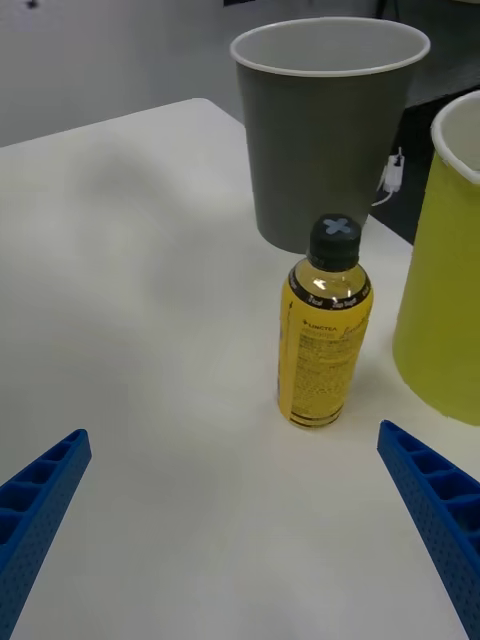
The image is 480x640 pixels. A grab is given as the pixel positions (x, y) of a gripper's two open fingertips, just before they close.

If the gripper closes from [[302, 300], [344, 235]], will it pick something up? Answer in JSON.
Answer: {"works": true}

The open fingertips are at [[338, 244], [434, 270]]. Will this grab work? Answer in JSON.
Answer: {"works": false, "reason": "slips"}

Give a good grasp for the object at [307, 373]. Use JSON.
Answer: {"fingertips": [[281, 259], [376, 288]]}

